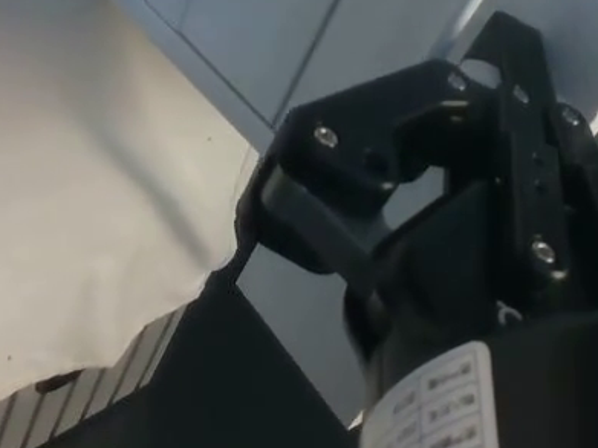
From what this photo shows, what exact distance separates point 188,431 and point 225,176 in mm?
425

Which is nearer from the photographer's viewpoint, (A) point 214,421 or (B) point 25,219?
(B) point 25,219

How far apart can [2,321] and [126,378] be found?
34.3 cm

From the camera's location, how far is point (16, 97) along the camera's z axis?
23.44 inches

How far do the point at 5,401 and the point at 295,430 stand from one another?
36.9 cm

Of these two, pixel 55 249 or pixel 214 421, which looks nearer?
pixel 55 249

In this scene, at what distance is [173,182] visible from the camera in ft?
2.656

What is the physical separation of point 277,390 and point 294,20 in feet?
2.661

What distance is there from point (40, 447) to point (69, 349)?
229 mm

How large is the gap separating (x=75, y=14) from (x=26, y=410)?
1.792 ft

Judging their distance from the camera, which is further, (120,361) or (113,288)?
(120,361)

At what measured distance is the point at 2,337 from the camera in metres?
0.825

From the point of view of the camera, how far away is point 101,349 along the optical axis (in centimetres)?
95.1

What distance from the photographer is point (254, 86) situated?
458mm

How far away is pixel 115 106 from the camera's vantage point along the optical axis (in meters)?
0.669

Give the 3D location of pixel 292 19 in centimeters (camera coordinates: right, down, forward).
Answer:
(-0.3, -9.4, 42.7)

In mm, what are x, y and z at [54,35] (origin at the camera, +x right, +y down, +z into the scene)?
(-146, -113, 573)

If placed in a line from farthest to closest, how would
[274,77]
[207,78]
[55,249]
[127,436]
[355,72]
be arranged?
1. [127,436]
2. [55,249]
3. [207,78]
4. [274,77]
5. [355,72]

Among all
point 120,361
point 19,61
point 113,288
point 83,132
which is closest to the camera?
point 19,61

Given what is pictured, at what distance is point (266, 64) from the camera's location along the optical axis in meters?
0.448

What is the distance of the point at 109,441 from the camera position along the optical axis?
1149mm

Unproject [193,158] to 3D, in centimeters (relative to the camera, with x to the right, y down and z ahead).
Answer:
(-9.0, -5.6, 80.1)

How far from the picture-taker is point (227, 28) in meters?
0.459
